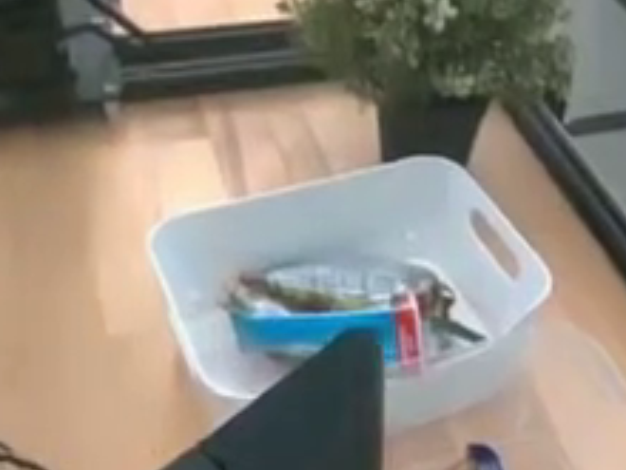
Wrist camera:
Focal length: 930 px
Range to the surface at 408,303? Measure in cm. 48.4 centimeters
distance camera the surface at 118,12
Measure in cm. 76.8 centimeters
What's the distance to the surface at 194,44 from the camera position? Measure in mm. 792 millimeters
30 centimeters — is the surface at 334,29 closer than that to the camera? no
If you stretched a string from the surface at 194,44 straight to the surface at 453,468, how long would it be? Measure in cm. 46.0 centimeters
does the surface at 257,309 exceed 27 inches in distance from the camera no
